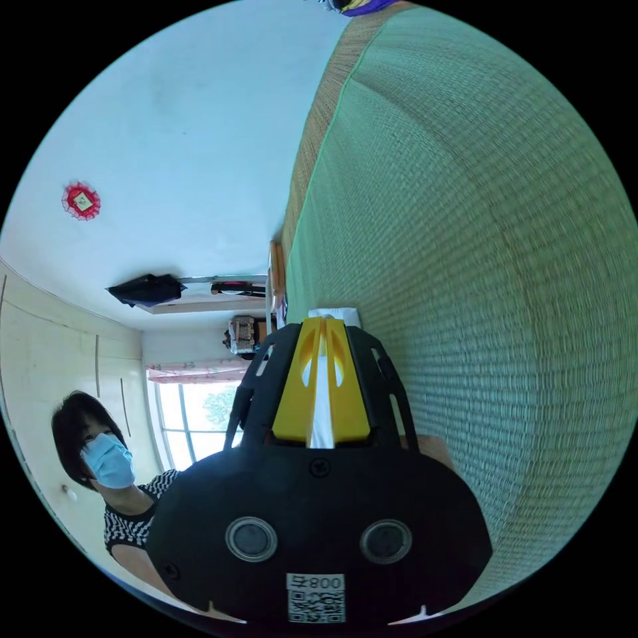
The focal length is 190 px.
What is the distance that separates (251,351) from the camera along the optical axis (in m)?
3.193

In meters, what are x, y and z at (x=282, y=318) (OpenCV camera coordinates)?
(-0.308, -0.045, 1.379)

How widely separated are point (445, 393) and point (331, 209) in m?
0.425

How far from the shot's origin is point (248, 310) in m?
2.940

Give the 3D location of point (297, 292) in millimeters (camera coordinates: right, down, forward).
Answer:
(-118, -143, 842)

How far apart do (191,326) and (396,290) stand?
412.9cm

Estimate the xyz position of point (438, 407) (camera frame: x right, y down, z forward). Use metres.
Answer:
(0.113, 0.082, 0.152)

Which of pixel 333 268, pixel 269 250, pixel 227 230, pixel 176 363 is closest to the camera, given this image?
pixel 333 268

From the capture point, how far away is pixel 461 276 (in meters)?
0.128

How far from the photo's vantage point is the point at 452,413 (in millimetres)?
136

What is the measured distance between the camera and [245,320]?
121.59 inches

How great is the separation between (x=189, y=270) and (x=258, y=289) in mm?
729

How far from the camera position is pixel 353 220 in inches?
11.83

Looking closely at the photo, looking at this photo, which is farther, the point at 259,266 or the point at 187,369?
the point at 187,369

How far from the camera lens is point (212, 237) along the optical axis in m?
1.157

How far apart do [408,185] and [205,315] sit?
338.6 centimetres

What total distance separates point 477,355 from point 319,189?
54.1 cm

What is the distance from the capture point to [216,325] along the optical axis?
3.480m

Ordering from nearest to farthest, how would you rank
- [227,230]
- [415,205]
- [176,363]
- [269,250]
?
[415,205], [227,230], [269,250], [176,363]

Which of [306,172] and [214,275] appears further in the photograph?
[214,275]

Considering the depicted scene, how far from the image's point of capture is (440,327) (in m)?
0.155

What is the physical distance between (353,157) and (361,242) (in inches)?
7.11
